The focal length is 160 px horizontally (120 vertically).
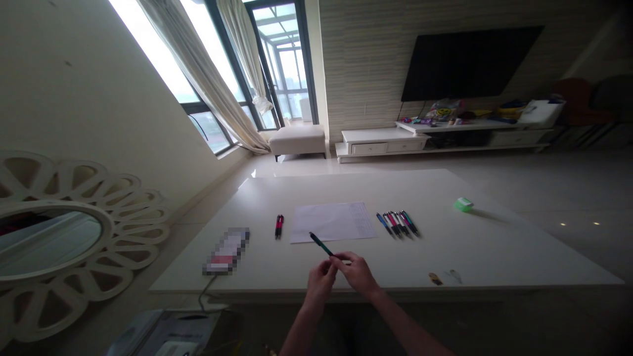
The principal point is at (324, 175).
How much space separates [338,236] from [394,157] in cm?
179.1

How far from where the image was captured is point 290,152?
205.3cm

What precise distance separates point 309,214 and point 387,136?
1.599m

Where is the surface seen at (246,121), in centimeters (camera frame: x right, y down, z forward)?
(-94.2, -86.5, 188.5)

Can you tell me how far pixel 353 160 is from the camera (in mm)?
2013

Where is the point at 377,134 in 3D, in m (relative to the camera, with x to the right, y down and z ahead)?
(0.638, -0.647, 1.886)

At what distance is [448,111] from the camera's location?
1.772 meters

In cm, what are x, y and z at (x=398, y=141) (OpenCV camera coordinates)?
(80.7, -49.3, 171.8)

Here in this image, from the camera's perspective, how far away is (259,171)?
2.499 metres

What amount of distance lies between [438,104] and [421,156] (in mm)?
839

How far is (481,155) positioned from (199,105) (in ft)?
9.780

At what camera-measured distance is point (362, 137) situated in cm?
179.7

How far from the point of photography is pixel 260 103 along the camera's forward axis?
7.706ft

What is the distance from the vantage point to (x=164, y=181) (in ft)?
3.716

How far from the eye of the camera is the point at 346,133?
1992 millimetres

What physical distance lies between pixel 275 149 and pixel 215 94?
2.891 ft

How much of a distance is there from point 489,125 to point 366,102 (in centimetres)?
134.5

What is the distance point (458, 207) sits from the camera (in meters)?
0.612
